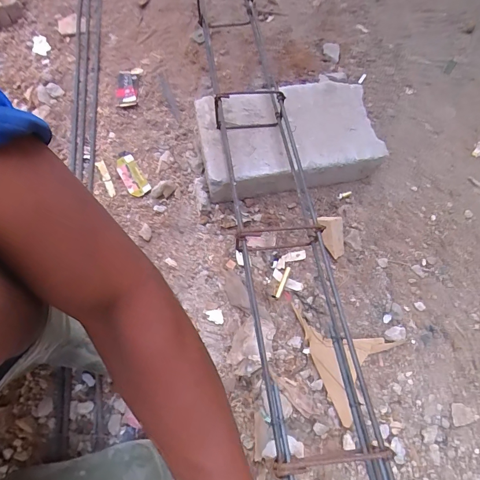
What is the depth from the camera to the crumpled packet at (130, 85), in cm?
75.9
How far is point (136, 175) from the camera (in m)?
0.663
